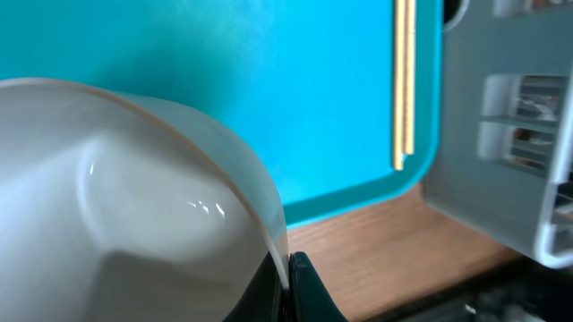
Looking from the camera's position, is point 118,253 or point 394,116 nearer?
point 118,253

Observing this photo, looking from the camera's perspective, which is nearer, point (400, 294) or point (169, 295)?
point (169, 295)

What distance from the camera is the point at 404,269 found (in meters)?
0.307

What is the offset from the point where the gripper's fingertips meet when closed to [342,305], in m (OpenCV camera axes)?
(0.057, 0.114, 0.202)

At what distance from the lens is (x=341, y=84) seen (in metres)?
0.223

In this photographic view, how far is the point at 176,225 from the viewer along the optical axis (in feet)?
0.470

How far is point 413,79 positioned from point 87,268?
246 mm

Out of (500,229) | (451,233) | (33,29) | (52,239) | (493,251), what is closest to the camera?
(52,239)

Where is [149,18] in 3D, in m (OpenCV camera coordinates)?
(-0.084, -0.087, 0.175)

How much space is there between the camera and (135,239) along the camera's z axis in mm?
141

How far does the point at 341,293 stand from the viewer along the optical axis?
0.292 metres

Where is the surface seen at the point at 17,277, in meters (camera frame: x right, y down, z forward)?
(-0.104, 0.045, 0.111)

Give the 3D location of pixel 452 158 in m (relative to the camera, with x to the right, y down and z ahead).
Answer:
(0.137, -0.003, 0.239)

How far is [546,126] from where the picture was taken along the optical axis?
0.557 feet

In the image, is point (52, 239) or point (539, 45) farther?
point (539, 45)

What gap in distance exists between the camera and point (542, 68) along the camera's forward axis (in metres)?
0.166

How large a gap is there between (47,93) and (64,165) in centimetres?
4.6

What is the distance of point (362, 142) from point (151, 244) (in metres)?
0.173

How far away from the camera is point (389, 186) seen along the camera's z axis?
0.830ft

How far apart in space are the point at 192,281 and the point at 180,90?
0.119 metres

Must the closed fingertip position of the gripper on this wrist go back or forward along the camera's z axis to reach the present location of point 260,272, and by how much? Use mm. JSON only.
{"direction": "back", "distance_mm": 19}

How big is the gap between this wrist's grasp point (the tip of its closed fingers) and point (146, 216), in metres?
0.081

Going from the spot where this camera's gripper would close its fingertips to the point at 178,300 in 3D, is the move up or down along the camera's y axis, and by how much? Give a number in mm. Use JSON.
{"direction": "down", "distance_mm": 32}

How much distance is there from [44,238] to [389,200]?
0.252 metres

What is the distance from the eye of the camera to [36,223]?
11.6 cm

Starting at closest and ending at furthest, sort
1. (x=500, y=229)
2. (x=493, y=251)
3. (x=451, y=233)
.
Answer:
(x=500, y=229) < (x=451, y=233) < (x=493, y=251)

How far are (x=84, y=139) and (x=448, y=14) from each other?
0.800 ft
